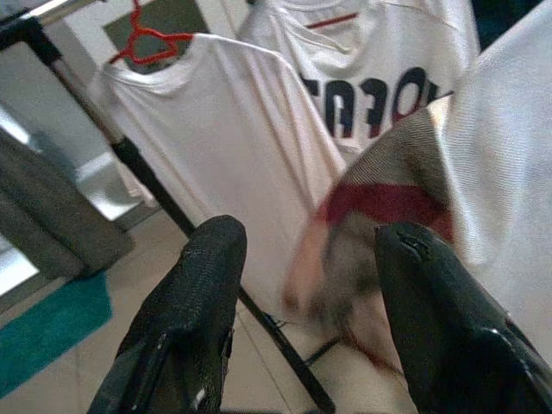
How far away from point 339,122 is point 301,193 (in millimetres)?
185

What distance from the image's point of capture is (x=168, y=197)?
0.570 m

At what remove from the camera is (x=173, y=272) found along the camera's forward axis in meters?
0.072

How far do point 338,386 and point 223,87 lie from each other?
30.81 inches

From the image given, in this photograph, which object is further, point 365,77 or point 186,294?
point 365,77

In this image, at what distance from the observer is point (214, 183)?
2.011ft

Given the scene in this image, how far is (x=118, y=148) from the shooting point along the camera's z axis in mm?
482

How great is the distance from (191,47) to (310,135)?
0.609 ft

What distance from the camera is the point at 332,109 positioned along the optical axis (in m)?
0.650

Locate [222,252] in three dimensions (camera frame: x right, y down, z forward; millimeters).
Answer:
(-13, 10, 80)

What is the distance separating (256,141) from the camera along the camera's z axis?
52.3 centimetres

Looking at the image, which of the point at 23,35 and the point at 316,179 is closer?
the point at 23,35

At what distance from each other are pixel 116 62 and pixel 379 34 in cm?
39.6

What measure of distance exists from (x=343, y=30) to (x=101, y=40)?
0.603 metres

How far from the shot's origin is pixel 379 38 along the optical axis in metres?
0.556

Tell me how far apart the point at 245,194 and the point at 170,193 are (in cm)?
13.2

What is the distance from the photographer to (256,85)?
0.448 metres

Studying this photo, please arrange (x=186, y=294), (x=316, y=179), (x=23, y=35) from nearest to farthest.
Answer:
(x=186, y=294) → (x=23, y=35) → (x=316, y=179)

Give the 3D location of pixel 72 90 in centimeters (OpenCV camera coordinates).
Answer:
(-24.8, -14.1, 42.3)

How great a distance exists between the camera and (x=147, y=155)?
579mm

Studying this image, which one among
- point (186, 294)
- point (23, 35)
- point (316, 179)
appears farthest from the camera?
point (316, 179)

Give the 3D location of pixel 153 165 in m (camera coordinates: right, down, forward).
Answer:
(-0.209, -0.070, 0.588)

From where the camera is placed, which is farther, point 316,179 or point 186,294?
point 316,179
